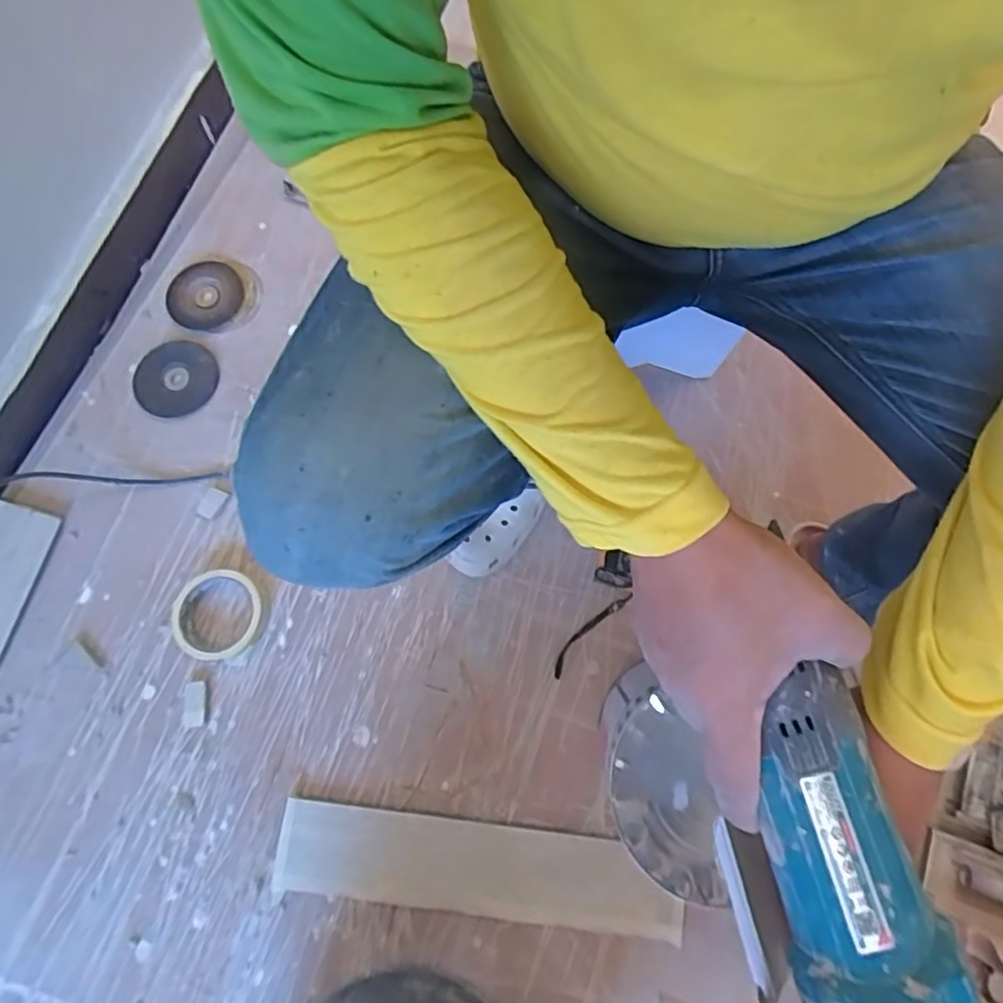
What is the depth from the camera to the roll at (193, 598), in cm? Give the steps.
Edge pixels: (169, 616), (265, 615)
Real size parallel to the image plane: about 10.7 cm
Size in pixels = sqrt((265 - 169)^2 + (616 - 615)^2) = 96 px
Focal length: about 640 px
Depth = focal length * real size / size in pixels = 640 * 10.7 / 96 = 71.3 cm
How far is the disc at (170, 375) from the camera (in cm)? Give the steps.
Edge pixels: (131, 380), (219, 379)
Real size parallel to the image plane: about 11.1 cm
Size in pixels = sqrt((219 - 131)^2 + (380 - 379)^2) = 88 px
Depth = focal length * real size / size in pixels = 640 * 11.1 / 88 = 80.7 cm
